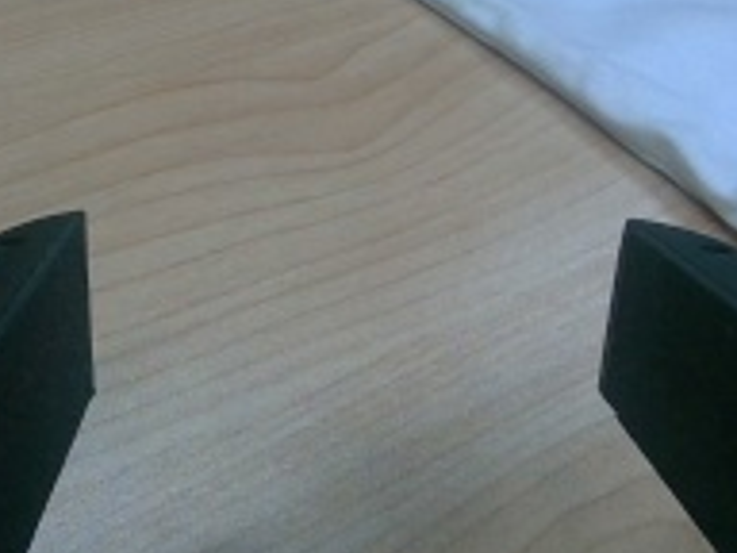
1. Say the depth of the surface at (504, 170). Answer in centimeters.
Around 17.4 centimeters.
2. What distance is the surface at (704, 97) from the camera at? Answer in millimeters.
Depth: 184 millimeters.
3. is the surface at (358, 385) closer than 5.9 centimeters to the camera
No
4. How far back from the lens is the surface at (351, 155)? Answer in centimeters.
Its depth is about 17.4 centimeters.
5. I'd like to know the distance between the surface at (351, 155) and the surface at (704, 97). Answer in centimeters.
Straight line: 7.7 centimeters.
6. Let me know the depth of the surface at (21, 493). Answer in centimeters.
Estimated at 7.6 centimeters.
